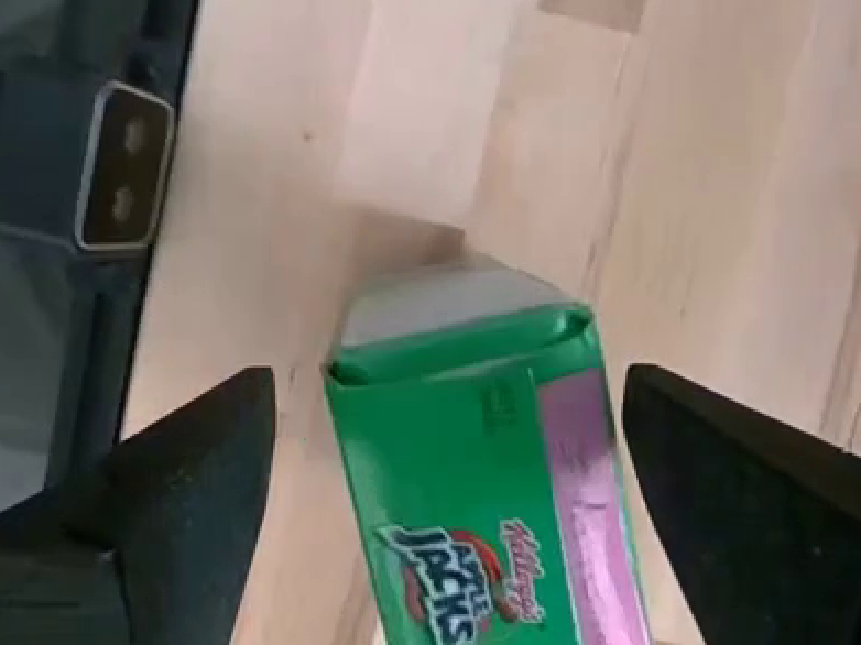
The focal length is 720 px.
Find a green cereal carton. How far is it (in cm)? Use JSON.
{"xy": [467, 379], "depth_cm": 10.5}
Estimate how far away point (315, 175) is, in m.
0.225
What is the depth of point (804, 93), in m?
0.221
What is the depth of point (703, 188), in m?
0.224
